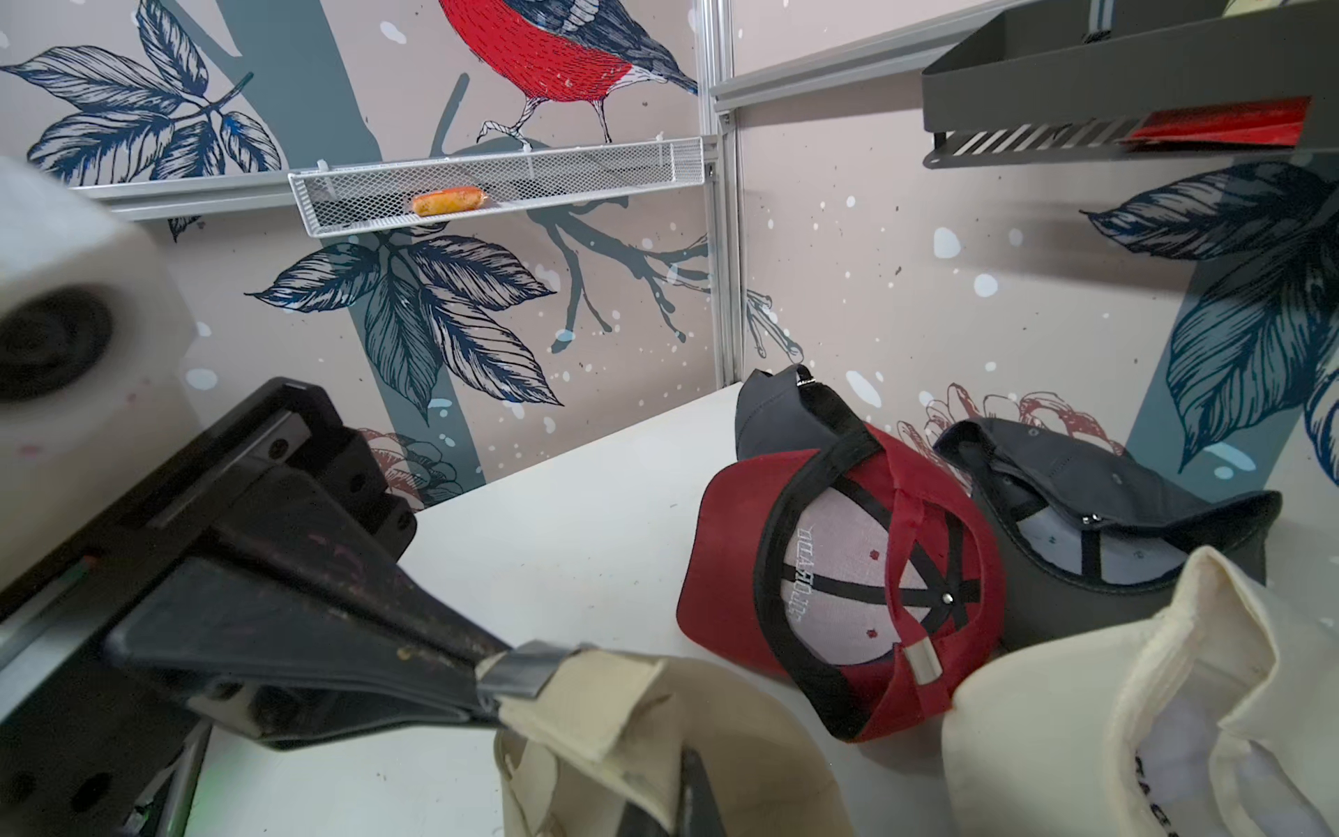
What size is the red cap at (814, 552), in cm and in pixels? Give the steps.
Physical size ≈ 24.6 cm
Opposite edges: (711, 482), (980, 665)
Size in the image = sqrt((980 - 711)^2 + (665 - 482)^2) = 325 px
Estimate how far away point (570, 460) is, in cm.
67.5
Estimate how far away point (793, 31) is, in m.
0.58
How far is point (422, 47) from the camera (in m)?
0.52
